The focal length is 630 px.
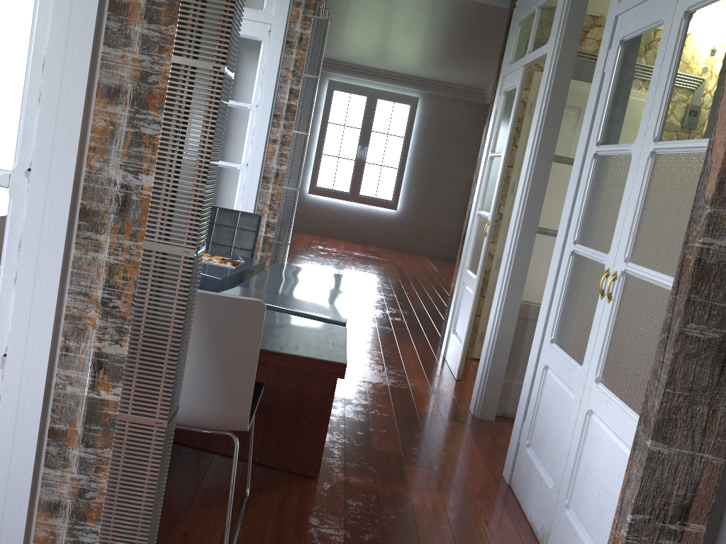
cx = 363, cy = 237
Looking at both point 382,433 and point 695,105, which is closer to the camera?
point 695,105

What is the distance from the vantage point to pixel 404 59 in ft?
30.5

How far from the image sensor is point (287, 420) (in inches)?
105

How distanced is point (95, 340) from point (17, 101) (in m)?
0.55

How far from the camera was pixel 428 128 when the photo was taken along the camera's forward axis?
1097 cm

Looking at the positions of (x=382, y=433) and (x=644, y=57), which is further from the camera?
(x=382, y=433)

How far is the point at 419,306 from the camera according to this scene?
6.64 meters

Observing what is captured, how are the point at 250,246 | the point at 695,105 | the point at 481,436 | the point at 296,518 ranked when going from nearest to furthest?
the point at 695,105 < the point at 296,518 < the point at 481,436 < the point at 250,246

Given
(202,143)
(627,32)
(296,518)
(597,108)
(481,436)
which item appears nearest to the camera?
(202,143)

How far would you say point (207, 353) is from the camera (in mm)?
1811

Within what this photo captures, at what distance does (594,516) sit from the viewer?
2134 mm

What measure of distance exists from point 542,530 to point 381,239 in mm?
8758

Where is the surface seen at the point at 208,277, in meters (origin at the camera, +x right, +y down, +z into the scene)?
(-0.77, 0.20, 3.14)

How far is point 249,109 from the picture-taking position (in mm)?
4426

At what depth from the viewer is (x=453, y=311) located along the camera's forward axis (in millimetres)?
4854

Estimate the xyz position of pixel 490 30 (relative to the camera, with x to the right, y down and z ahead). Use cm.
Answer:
(136, -219, 665)

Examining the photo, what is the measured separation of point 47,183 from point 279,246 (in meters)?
3.13

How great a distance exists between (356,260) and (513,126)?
16.5 feet

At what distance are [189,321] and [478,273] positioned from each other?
3.10 m

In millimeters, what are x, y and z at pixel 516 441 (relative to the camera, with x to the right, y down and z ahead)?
(720, 961, 2945)

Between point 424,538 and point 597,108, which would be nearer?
point 424,538

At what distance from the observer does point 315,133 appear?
1092 cm

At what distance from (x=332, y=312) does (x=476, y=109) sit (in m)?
8.75
